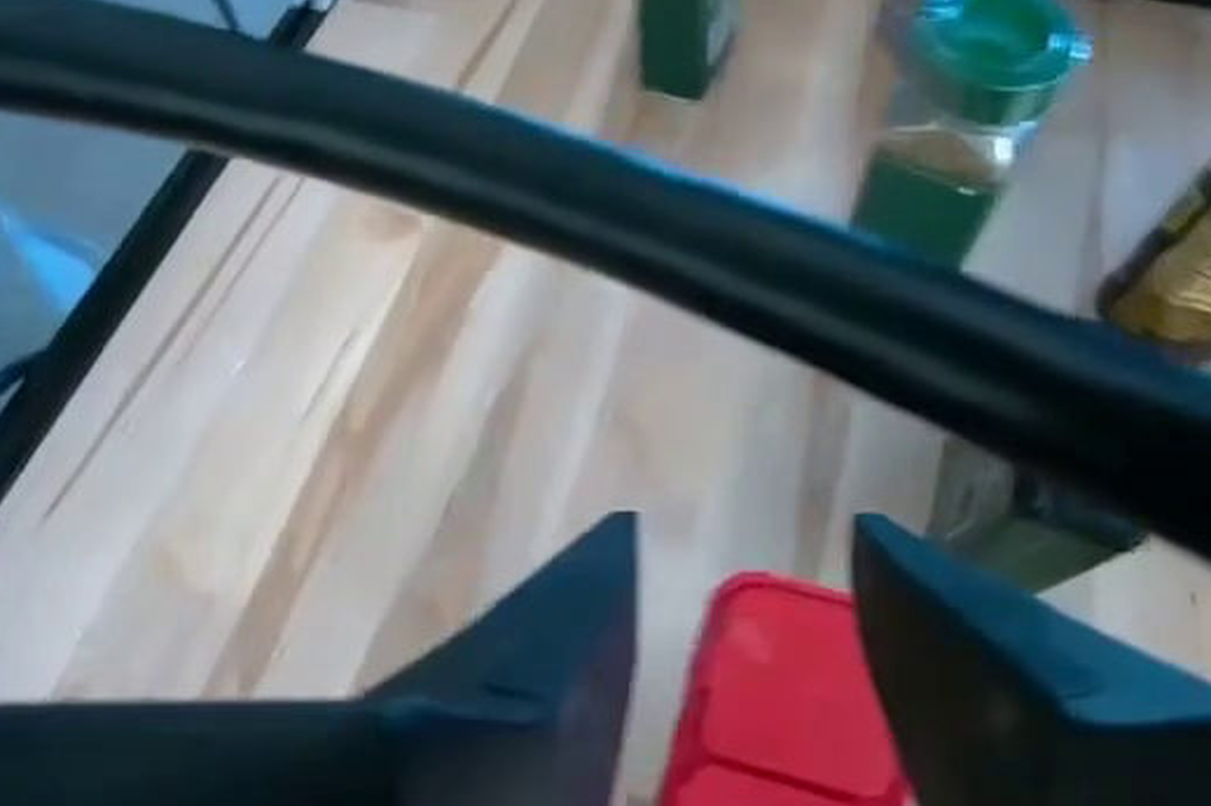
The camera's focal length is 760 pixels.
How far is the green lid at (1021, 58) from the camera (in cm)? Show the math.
Physical size: about 4.7 cm
Edge pixels: (912, 58), (1085, 58)
Apparent size = 1085 - 912 = 173 px
Distance from the camera = focal length * physical size / apparent size = 760 * 4.7 / 173 = 20.6 cm
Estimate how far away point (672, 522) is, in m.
0.254
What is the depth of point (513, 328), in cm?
28.8
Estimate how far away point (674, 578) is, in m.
0.246
